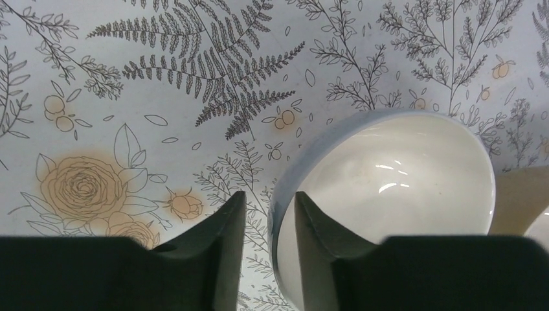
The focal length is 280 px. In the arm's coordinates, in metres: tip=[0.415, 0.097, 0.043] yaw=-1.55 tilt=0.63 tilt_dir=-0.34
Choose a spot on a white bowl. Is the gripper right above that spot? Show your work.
White bowl: pixel (393, 172)
Spot straight below the gripper: (260, 174)
Offset right in the image ≈ 0.082 m
Offset up in the image ≈ 0.002 m
Image right, in the arm's axes = (cos(yaw), sin(yaw)) = (cos(-1.55), sin(-1.55)) = (0.021, -1.000)
Image up, in the arm's axes = (-sin(yaw), cos(yaw)) = (1.000, 0.021)
Move = offset right * image right + offset up * image up = 0.082 * (0.021, -1.000) + 0.002 * (1.000, 0.021) = (0.004, -0.082) m
Target = tip + move = (0.415, 0.097) + (0.004, -0.082) = (0.419, 0.015) m
Distance to move = sqrt(0.004^2 + (-0.082)^2) = 0.082 m
Lined up (within 0.02 m)? 0.082 >= 0.02, so no
